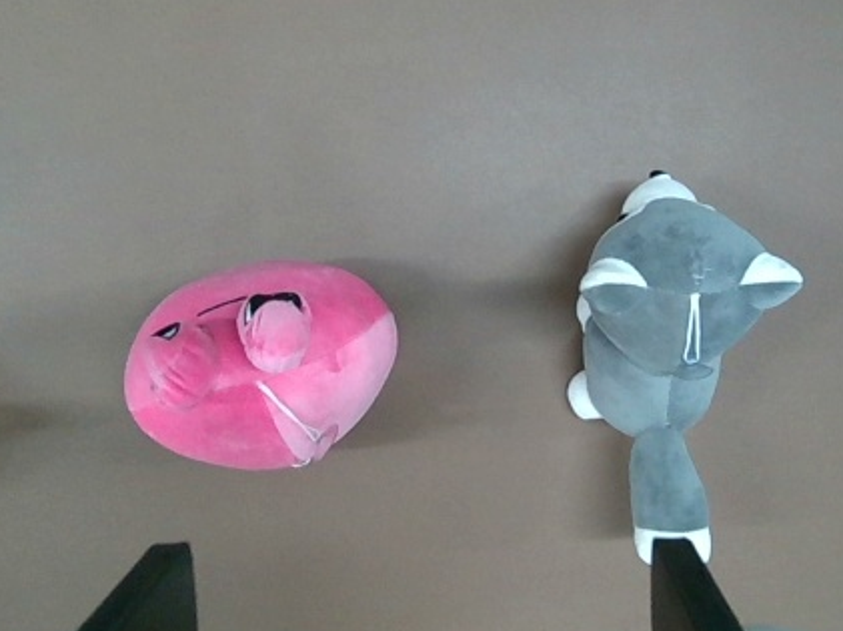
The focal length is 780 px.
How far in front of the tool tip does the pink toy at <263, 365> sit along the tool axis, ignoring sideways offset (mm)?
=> 282 millimetres ahead.
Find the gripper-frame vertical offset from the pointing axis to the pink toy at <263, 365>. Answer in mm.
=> It's 27 millimetres down.
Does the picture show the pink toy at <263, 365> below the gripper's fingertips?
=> No.
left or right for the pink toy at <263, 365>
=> Left, that's it.
